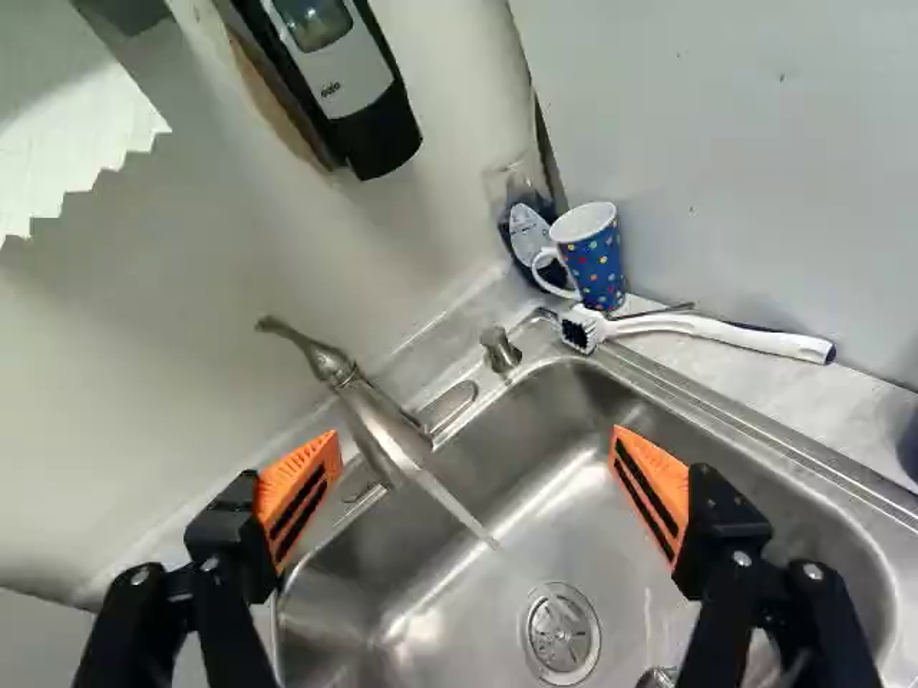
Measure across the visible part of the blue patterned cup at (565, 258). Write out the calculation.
Physical size: about 11.9 cm
Endpoints: (533, 262), (620, 254)
Size in pixels = sqrt((620 - 533)^2 + (262 - 254)^2) = 87 px
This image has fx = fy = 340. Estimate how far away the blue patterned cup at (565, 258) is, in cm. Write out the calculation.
Depth = focal length * physical size / size in pixels = 340 * 11.9 / 87 = 46.5 cm
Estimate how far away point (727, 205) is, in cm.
32.9
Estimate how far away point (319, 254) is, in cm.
45.6
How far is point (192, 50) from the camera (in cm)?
32.5
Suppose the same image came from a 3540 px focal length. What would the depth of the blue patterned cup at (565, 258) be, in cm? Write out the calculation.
Depth = focal length * physical size / size in pixels = 3540 * 11.9 / 87 = 484.2 cm
